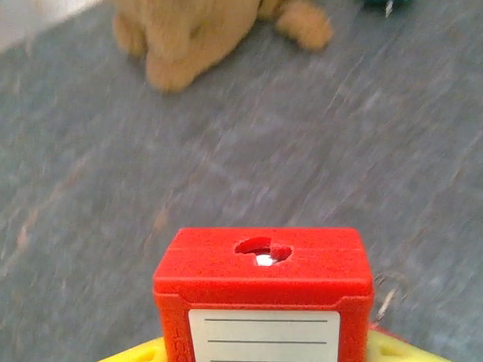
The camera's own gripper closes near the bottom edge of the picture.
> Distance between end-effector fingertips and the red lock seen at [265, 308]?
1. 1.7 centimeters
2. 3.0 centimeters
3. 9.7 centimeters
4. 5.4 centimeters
2.
